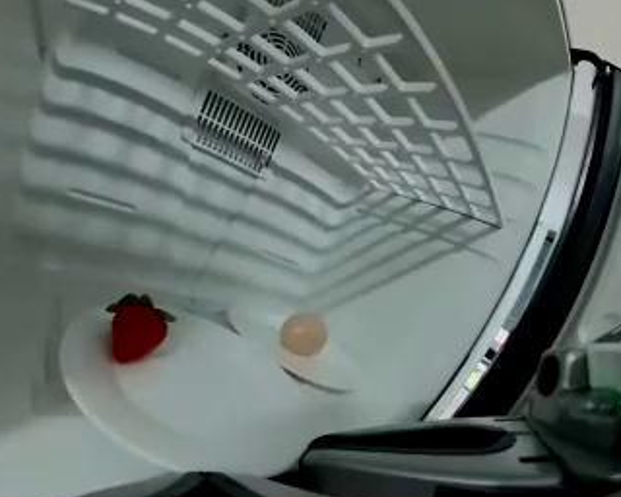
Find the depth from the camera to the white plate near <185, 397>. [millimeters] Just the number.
130
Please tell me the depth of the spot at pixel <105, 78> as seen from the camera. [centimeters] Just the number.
18.5
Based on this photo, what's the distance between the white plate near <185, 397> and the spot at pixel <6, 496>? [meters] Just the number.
0.098
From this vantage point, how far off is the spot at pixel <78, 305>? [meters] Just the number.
0.156
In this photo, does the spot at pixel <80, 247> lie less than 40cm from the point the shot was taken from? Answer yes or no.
yes
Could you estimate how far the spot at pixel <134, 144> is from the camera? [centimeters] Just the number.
21.4
